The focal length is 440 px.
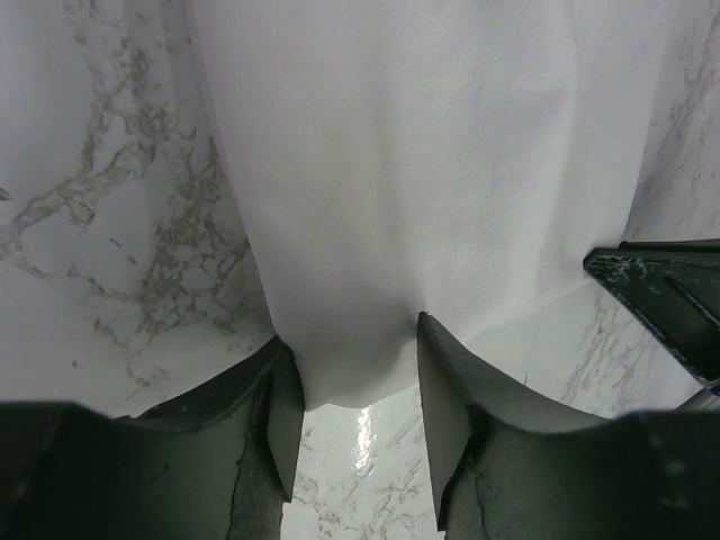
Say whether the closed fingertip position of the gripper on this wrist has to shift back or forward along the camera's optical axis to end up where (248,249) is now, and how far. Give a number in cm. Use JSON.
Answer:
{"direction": "back", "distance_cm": 1.9}

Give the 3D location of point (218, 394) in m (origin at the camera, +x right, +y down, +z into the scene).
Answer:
(-0.028, 0.023, 0.084)

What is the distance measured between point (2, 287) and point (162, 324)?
3.7 cm

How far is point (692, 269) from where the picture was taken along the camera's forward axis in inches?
7.92

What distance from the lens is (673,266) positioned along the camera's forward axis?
20.4 centimetres

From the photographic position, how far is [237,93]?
11.0cm

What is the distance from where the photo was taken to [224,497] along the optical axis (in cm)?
6.9

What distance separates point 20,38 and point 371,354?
0.129 meters

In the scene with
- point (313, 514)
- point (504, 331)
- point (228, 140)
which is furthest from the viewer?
point (504, 331)

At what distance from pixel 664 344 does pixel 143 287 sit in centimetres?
23.3

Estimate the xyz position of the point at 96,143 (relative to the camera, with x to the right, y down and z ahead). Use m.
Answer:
(-0.062, -0.029, 0.100)

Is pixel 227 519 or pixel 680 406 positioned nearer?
pixel 227 519

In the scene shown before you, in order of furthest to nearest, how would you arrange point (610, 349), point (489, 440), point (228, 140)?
point (610, 349)
point (228, 140)
point (489, 440)

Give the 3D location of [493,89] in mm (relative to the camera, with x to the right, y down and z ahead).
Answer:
(44, -63, 151)

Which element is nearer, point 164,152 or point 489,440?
point 489,440

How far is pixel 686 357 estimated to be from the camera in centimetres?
21.3

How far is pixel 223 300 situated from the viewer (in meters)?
0.132

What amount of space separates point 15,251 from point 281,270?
0.065 metres

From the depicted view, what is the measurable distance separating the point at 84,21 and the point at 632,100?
22.3 cm

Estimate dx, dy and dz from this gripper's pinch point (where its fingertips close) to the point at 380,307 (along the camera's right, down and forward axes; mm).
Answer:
(7, -6, 8)

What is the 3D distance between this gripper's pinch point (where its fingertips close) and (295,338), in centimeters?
2.8

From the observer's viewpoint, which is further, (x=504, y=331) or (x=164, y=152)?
(x=504, y=331)

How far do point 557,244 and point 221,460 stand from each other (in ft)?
0.616

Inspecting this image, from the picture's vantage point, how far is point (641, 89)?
0.692ft

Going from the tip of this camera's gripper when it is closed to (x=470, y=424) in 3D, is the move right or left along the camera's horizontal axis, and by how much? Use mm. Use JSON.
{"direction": "right", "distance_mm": 20}

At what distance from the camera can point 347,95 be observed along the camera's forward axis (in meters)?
0.124

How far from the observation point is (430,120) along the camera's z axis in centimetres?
14.2
